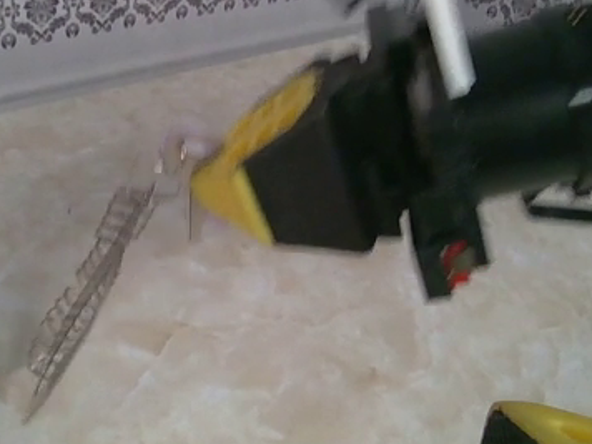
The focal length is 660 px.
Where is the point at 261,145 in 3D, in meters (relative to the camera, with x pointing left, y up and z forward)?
(0.012, 0.026, 0.220)

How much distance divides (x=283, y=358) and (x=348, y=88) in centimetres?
26.2

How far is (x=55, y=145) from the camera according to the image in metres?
0.51

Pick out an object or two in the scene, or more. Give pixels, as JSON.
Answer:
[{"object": "keyring", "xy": [92, 285]}]

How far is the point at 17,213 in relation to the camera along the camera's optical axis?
45.2 centimetres

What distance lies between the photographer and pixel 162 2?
60.6cm

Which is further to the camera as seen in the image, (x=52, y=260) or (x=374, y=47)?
(x=52, y=260)

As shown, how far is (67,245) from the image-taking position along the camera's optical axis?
0.45m

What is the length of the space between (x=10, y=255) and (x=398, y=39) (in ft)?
1.05

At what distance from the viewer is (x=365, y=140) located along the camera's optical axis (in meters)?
0.22

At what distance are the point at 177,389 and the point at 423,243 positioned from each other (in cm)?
24.0

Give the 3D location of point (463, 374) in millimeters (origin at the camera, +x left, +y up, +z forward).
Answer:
(-112, -104, 469)

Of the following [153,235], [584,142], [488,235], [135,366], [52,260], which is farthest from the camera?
[488,235]

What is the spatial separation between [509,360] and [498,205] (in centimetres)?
17.3

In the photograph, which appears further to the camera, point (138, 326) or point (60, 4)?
point (60, 4)

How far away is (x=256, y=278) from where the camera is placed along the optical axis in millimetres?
475

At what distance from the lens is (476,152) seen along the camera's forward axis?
21.0cm

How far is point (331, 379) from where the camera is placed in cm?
43.4
